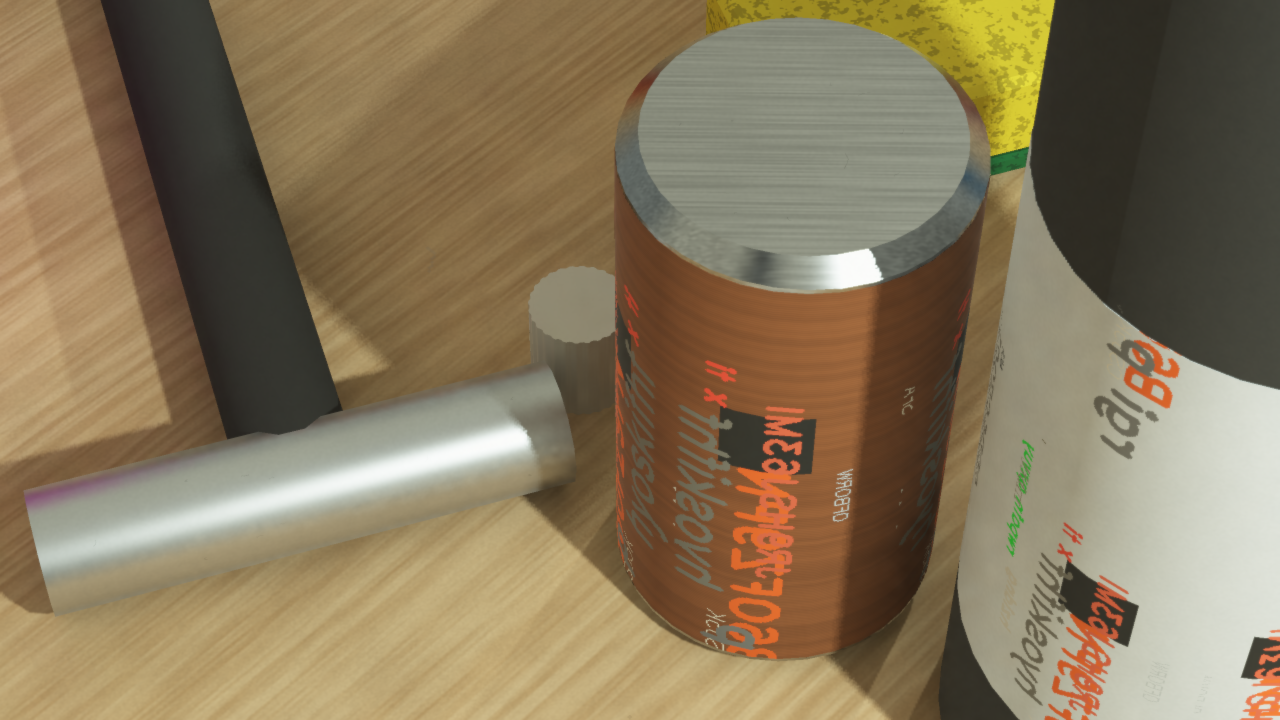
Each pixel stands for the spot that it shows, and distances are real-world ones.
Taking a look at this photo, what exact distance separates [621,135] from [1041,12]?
182 mm

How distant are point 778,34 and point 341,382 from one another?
0.153 metres

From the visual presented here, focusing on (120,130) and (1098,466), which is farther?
(120,130)

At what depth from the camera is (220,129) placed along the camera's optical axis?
592mm

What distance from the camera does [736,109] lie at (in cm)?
45.9

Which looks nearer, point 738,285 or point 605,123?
point 738,285

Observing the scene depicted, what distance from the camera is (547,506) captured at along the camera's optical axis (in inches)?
21.87

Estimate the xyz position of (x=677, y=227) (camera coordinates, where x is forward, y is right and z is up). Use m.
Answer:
(0.444, 0.006, 0.023)

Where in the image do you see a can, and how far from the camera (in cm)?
(790, 329), 44.6 cm

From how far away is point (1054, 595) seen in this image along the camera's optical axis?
0.443 m

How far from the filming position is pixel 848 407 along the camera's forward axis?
464 mm

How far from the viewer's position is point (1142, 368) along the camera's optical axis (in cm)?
38.9

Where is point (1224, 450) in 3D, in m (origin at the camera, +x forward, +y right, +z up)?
(0.391, 0.087, -0.014)

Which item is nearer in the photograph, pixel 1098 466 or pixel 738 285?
pixel 1098 466

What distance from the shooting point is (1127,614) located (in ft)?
1.415

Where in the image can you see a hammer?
(267, 375)

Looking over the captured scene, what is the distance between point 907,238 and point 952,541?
0.412 ft

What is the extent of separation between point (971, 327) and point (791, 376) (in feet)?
0.461

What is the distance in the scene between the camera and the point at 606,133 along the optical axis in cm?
62.6
